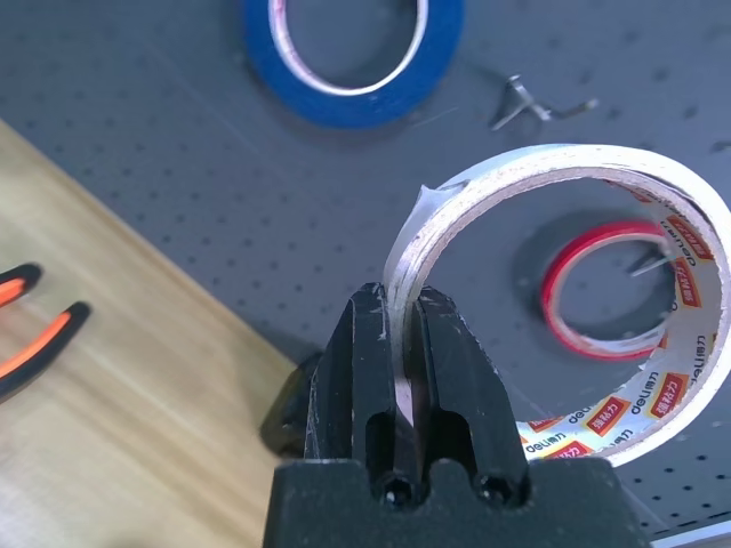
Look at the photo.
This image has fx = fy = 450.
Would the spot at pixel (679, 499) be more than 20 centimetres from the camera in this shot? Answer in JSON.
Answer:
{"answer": true}
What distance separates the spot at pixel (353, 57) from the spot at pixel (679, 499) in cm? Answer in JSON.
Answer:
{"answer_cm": 39.9}
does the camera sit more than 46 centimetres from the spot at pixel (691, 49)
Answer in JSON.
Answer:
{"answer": false}
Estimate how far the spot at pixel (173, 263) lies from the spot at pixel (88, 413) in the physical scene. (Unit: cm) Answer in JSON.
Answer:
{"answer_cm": 13.5}
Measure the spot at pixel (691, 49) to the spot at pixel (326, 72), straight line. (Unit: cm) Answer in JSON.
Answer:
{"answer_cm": 18.3}
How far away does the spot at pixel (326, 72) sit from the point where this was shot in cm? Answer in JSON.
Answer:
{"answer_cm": 25.8}
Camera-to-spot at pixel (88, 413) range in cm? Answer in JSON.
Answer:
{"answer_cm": 24.7}
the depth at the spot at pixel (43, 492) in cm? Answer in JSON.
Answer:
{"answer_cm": 21.4}
